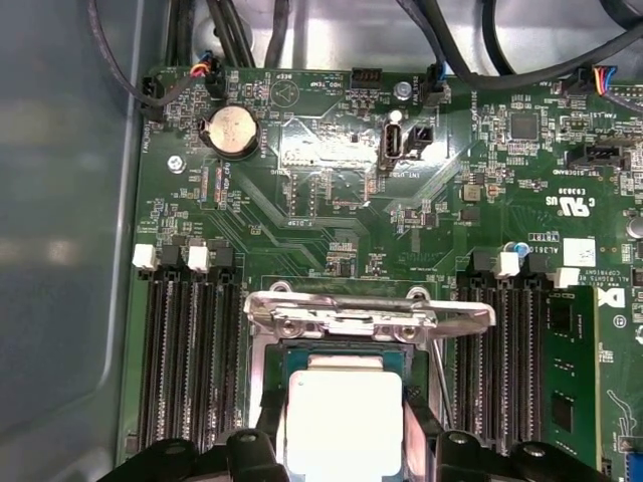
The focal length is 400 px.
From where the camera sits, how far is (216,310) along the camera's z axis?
160 millimetres

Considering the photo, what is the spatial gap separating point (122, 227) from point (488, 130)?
0.517 ft

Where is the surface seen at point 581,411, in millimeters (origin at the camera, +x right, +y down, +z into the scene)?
(88, 56, 133)

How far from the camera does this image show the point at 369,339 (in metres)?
0.156

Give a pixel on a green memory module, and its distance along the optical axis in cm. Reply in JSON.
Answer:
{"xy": [568, 382], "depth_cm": 13.9}

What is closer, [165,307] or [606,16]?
[165,307]

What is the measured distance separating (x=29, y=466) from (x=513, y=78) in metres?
0.217

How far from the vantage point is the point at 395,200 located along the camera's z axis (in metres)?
0.166

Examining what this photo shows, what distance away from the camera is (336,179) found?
16.7 cm

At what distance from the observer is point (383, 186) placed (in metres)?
0.167

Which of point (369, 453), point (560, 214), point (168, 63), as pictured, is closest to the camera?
point (369, 453)

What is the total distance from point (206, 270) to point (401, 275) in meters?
0.077

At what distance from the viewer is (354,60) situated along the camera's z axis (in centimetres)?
18.7

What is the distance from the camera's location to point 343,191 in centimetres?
16.7

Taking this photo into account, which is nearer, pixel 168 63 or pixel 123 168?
pixel 123 168

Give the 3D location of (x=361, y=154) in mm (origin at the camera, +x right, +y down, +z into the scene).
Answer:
(18, -38, 168)

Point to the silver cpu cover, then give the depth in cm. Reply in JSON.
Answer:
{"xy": [342, 314], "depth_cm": 15.6}

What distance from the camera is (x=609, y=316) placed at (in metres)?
0.161

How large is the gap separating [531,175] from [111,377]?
190 mm
